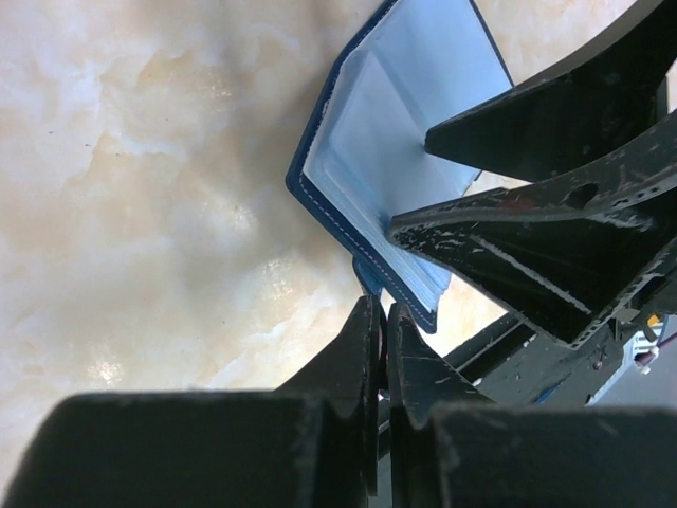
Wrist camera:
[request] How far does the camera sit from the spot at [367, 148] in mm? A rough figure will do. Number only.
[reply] 180
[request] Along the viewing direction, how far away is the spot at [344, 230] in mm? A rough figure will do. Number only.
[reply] 165
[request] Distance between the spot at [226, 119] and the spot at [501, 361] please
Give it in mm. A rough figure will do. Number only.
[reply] 246
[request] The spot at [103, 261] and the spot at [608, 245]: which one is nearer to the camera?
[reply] spot at [608, 245]
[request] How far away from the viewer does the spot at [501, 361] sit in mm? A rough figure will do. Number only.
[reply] 314
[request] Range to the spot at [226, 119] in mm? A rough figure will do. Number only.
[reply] 172
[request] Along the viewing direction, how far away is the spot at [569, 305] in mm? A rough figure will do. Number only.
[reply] 154
